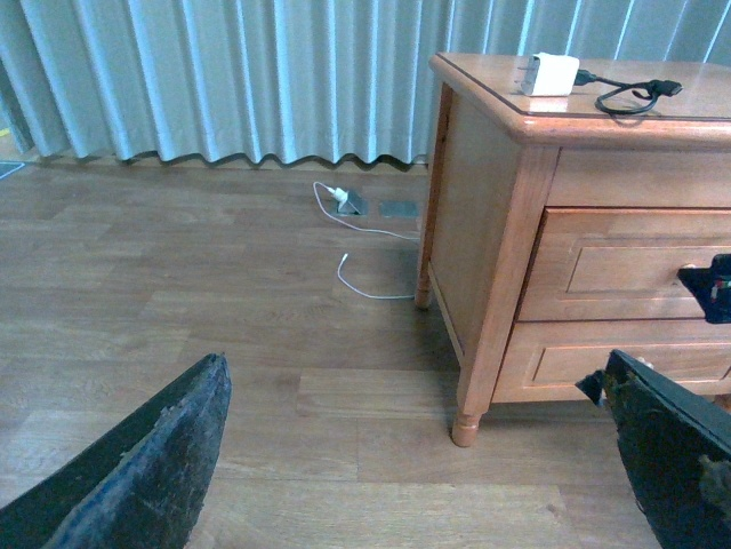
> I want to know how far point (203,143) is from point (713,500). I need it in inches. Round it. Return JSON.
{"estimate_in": 70}
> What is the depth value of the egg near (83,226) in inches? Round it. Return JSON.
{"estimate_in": null}
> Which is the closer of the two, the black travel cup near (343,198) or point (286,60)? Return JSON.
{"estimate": null}
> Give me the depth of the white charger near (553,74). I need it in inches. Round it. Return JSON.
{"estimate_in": 18}
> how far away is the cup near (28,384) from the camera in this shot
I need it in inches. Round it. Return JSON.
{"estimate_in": null}
